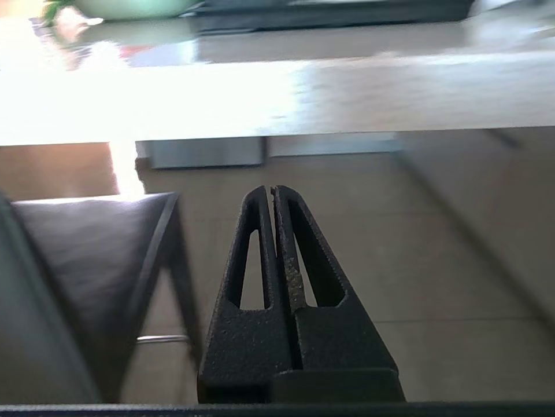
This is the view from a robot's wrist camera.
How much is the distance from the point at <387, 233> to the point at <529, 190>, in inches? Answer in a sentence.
The distance separating the point at <387, 233> and the point at <529, 190> is roughly 21.8 in.

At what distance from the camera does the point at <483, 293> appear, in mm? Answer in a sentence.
The distance from the camera to the point at <483, 293> is 1259 mm.

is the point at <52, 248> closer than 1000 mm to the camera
yes

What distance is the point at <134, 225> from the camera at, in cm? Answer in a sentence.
In camera coordinates, the point at <134, 225> has a depth of 55.1 cm.

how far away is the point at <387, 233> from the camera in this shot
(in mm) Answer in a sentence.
Measured from the camera, the point at <387, 233> is 1563 mm away.

